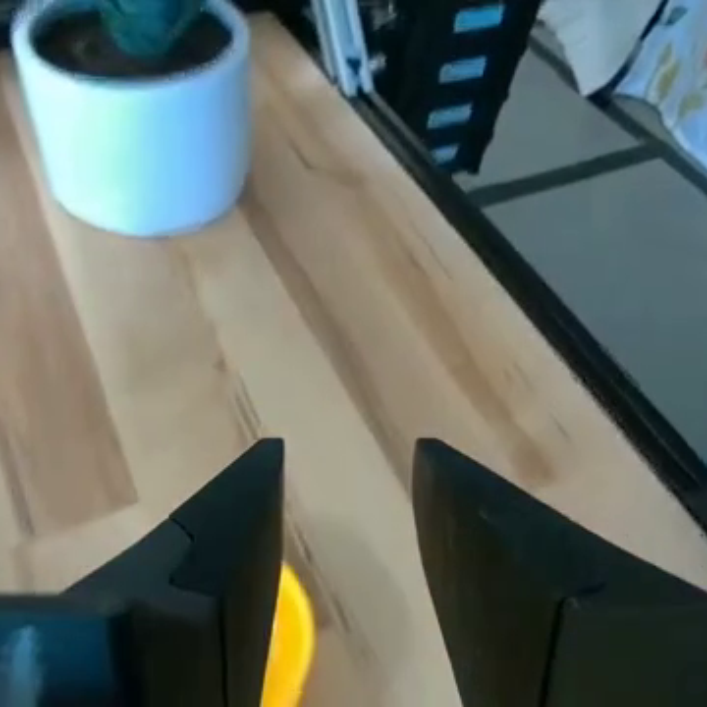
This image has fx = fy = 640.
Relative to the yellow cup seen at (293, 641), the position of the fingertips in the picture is higher.
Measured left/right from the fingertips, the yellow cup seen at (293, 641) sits 1.2 centimeters left.
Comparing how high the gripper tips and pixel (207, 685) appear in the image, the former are higher.
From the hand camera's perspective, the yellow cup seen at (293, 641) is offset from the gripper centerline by 9.4 centimeters down.
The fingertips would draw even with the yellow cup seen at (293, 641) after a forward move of 5.9 centimeters.
